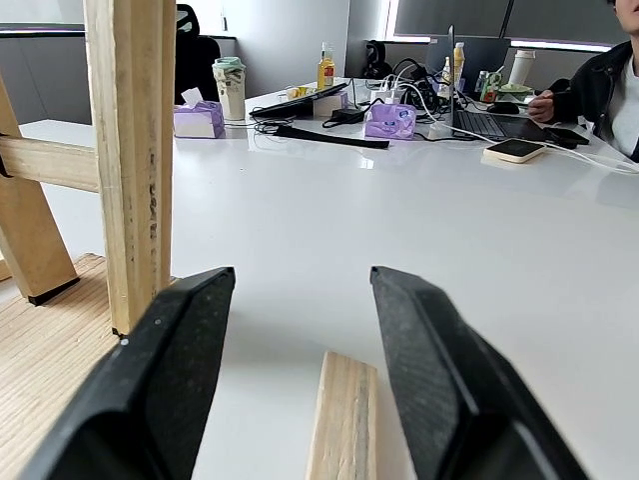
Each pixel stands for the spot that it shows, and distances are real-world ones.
The spot at pixel (136, 189) and the spot at pixel (67, 360) are 5 inches apart.
By my estimate, the spot at pixel (107, 101) is 5 inches from the camera.
For the spot at pixel (131, 111) versus the spot at pixel (271, 453), the deeper object is the spot at pixel (271, 453).
The spot at pixel (276, 212) lies at roughly 16 inches from the camera.
